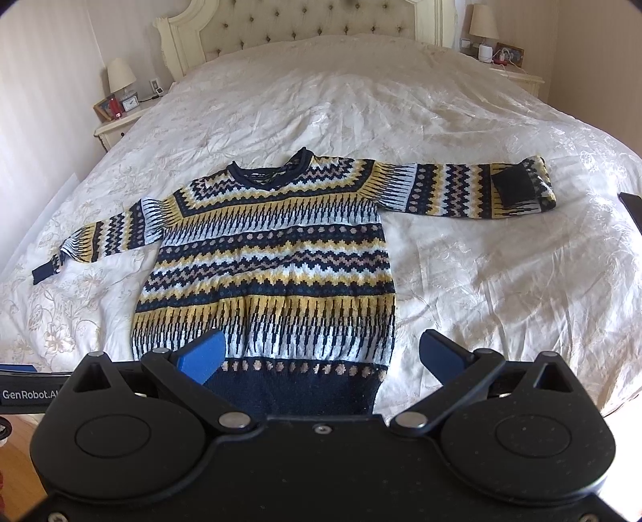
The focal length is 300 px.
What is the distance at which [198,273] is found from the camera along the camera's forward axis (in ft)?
1.393

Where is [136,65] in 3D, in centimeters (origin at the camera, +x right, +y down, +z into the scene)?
(-126.9, -133.4, 136.0)

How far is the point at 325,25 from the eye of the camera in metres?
1.312

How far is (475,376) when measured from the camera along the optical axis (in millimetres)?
72

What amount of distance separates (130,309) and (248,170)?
375 mm

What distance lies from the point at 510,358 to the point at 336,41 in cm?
160.7

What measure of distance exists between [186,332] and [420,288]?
0.311 metres

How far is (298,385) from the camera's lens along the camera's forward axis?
318 millimetres

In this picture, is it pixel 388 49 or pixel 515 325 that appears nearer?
pixel 515 325

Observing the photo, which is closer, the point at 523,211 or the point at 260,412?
the point at 260,412

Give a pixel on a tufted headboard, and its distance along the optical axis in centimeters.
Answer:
(304, 20), 128.3 centimeters

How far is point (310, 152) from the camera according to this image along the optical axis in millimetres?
588

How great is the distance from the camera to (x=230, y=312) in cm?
37.3

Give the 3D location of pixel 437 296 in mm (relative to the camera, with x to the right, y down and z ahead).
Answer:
(141, 40, 355)

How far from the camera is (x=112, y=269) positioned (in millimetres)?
466

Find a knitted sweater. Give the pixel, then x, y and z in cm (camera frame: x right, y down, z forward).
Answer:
[273, 249], at (-7.9, -2.2, 44.7)

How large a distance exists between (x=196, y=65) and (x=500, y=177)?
1853 millimetres

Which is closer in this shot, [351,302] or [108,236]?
[351,302]

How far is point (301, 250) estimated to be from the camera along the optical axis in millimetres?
434
